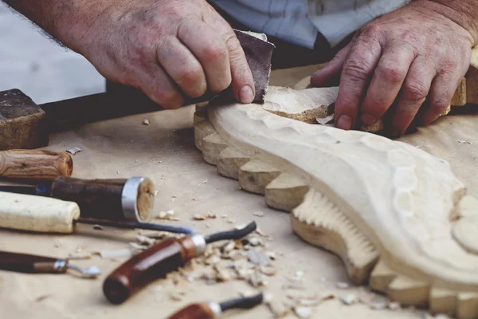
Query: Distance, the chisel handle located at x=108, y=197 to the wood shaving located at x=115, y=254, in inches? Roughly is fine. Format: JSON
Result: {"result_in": 2}
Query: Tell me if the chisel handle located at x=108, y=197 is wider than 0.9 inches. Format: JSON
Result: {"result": true}
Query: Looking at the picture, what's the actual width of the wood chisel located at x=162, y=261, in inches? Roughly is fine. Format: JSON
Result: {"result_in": 1}
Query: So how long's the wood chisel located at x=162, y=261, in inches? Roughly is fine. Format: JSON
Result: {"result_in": 5}
